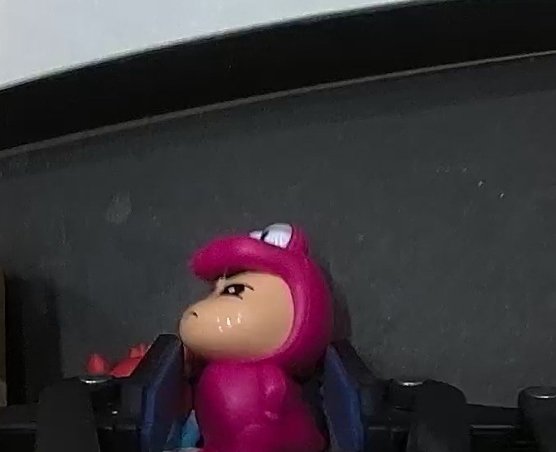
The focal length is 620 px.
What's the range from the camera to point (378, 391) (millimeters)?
The range from the camera to point (378, 391) is 97 mm.
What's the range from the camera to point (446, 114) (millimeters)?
The range from the camera to point (446, 114) is 177 mm.
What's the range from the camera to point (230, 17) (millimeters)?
The range from the camera to point (230, 17) is 212 mm.
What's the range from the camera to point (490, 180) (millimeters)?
The range from the camera to point (490, 180) is 168 mm.
